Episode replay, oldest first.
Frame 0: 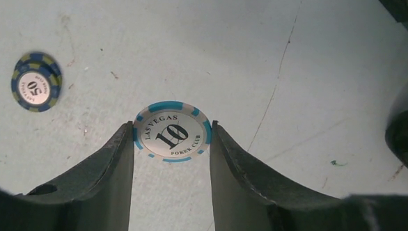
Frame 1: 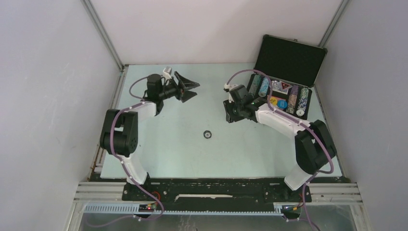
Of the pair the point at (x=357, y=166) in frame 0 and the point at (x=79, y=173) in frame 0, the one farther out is the point at (x=357, y=166) in frame 0.
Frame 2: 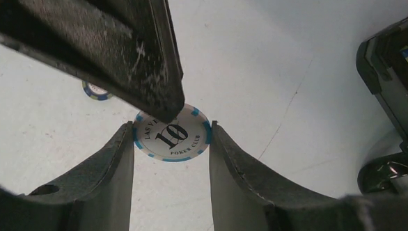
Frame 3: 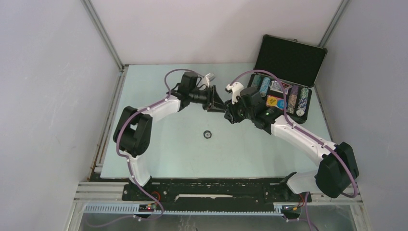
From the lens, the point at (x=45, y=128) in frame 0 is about two hundred forty-two millimetres away.
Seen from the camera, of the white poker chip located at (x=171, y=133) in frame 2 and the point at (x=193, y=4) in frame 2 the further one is the point at (x=193, y=4) in frame 2.
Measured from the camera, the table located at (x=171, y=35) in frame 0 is two hundred eighteen millimetres away.
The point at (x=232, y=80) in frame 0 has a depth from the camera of two hundred twenty-eight millimetres.
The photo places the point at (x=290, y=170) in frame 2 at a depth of three hundred nine millimetres.
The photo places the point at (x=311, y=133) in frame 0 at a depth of two hundred forty millimetres.
